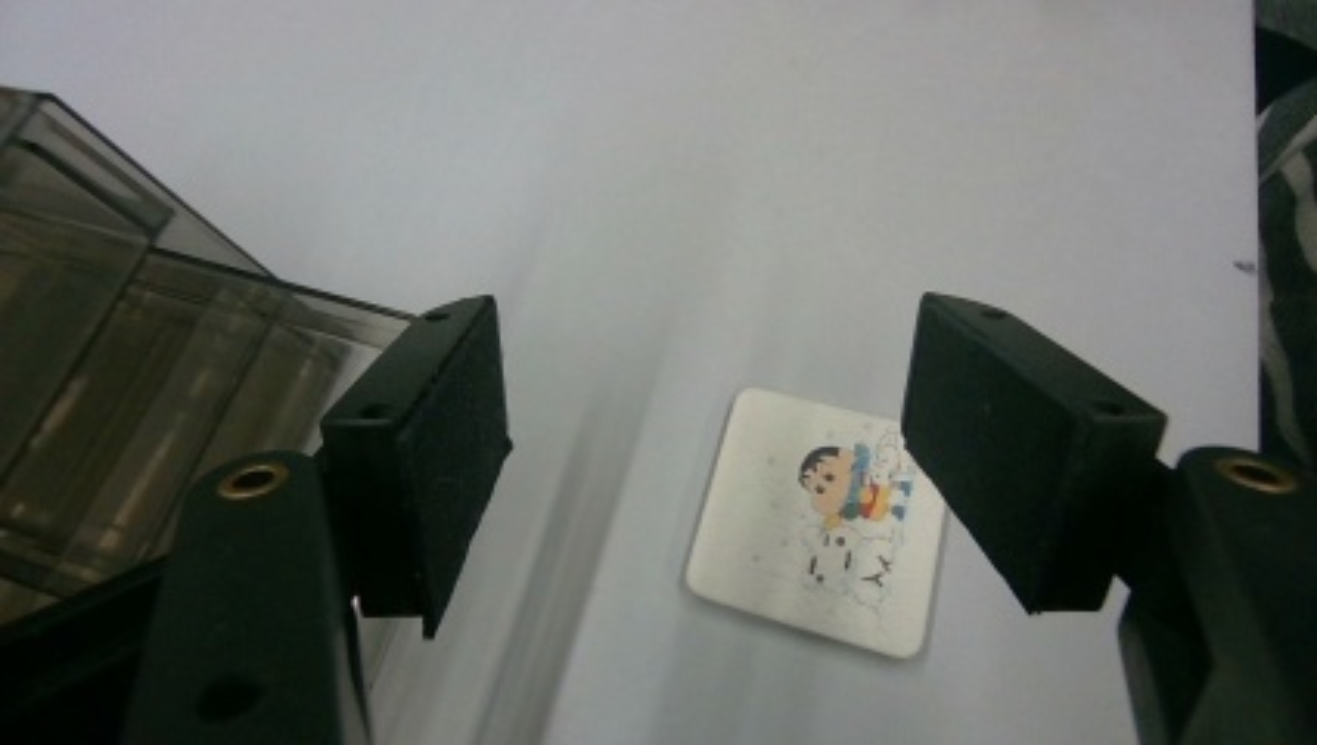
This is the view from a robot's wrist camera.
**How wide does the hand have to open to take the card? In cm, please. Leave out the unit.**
5.9

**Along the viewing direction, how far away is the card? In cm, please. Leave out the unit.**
17.2

